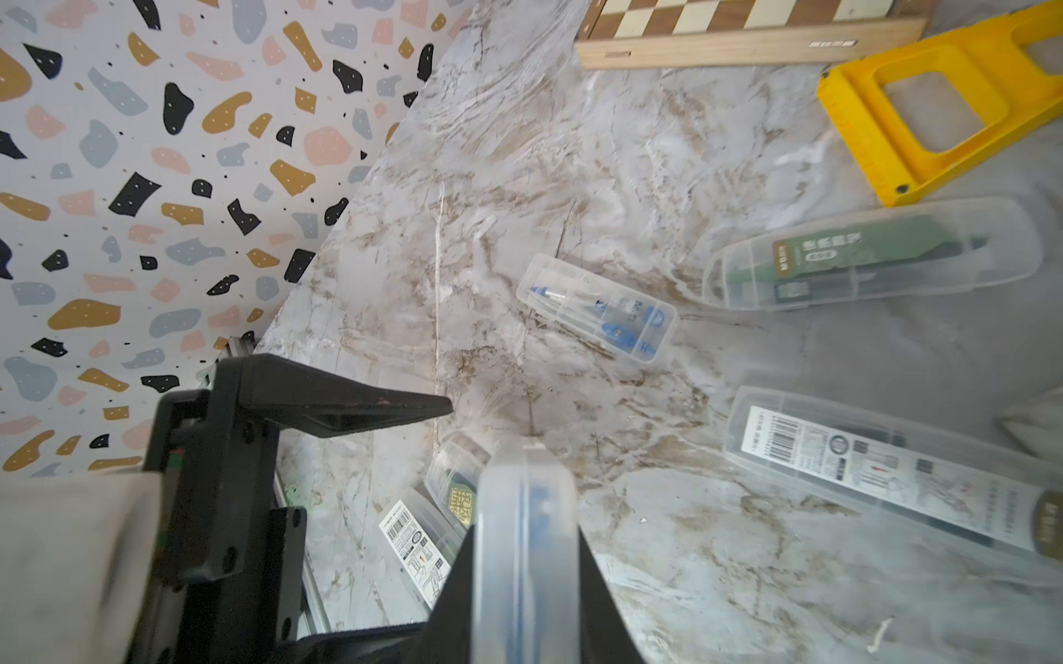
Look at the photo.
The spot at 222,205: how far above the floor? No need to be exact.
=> 4 inches
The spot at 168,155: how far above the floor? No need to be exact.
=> 6 inches
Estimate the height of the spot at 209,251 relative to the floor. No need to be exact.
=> 3 inches
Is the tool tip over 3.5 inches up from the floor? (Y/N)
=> Y
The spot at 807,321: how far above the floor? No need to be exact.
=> 0 inches
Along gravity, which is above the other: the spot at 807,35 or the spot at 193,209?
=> the spot at 193,209
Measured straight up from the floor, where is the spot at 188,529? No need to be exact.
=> 8 inches
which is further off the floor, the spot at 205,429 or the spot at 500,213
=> the spot at 205,429
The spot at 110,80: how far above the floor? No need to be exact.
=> 9 inches
